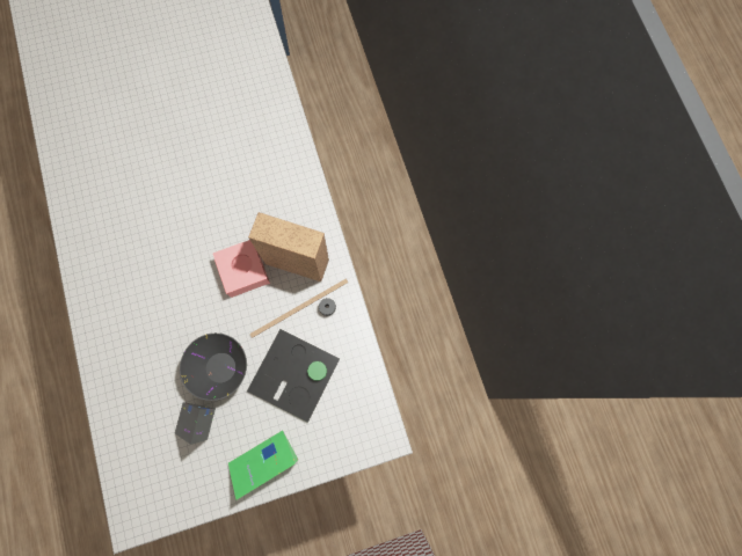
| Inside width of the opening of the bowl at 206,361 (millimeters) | 113 |
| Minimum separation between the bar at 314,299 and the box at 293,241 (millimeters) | 18 |
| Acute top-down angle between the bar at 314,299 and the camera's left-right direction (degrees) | 31 |
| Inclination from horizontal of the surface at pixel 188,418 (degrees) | 58 |
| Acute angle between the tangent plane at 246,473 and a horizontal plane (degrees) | 44 |
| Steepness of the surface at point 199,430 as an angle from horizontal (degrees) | 89 |
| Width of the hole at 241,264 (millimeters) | 38 |
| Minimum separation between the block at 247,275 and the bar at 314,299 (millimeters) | 66 |
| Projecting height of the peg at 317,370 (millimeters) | 16 |
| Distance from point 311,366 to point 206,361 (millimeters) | 193 |
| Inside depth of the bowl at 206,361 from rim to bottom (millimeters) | 50 |
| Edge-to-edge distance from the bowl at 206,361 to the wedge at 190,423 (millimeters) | 14 |
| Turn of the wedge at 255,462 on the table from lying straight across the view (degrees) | 31 |
